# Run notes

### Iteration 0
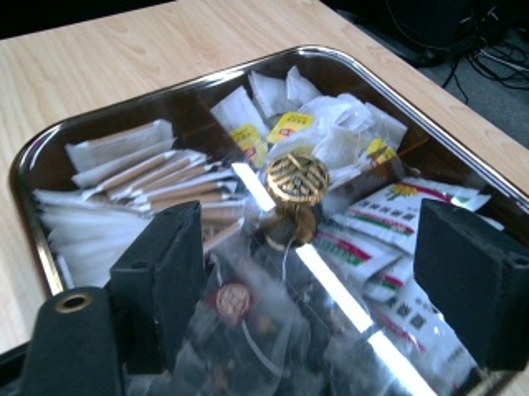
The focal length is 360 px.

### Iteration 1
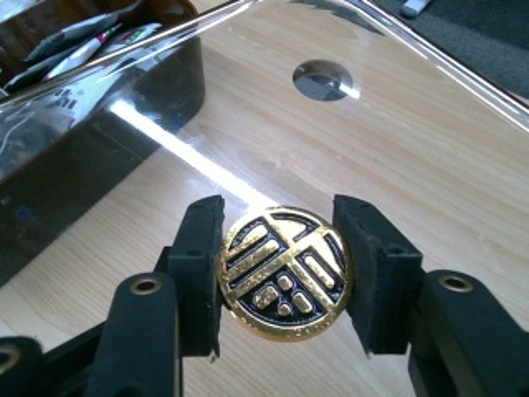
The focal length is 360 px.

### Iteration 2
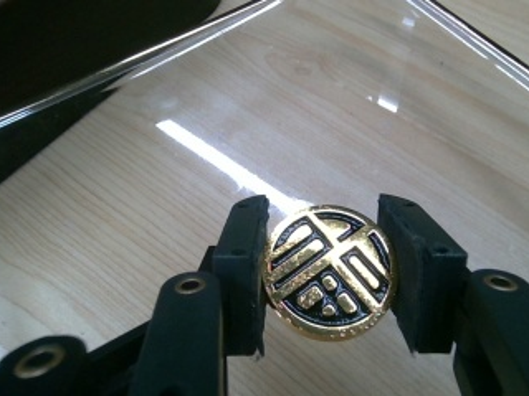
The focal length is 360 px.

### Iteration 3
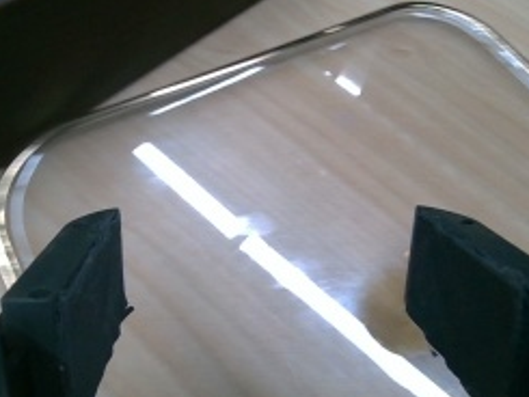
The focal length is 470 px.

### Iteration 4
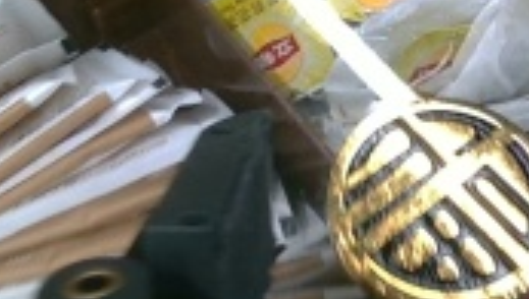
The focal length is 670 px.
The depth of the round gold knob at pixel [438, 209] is 8 cm.
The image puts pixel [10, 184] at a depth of 15 cm.
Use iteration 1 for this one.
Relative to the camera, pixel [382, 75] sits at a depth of 31 cm.
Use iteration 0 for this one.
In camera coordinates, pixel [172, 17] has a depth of 43 cm.
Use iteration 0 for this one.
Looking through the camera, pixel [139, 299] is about 7 cm away.
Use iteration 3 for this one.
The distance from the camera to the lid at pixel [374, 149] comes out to 21 cm.
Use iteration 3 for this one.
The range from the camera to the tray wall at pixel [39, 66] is 15 cm.
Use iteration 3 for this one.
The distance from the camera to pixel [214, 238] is 17 cm.
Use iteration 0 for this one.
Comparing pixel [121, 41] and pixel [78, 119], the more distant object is pixel [121, 41].
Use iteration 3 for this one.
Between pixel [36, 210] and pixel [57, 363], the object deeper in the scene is pixel [36, 210].
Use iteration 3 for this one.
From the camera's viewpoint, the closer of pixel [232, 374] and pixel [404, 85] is pixel [232, 374].
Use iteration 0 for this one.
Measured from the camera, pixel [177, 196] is 22 cm away.
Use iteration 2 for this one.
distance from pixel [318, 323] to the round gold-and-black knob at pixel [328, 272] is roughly 1 cm
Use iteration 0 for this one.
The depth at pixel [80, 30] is 40 cm.
